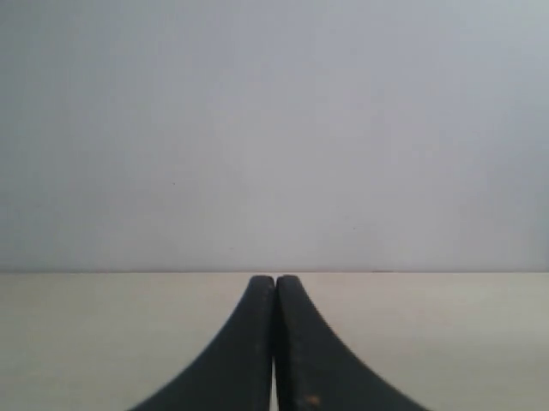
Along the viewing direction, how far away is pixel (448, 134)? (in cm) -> ~64.6 centimeters
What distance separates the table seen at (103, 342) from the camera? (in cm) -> ~55.6 centimeters
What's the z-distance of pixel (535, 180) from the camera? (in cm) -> ~66.4 centimeters
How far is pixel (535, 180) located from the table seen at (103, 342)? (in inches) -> ~26.5 inches
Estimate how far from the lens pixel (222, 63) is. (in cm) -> ~62.8 centimeters
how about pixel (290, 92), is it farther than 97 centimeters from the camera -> no
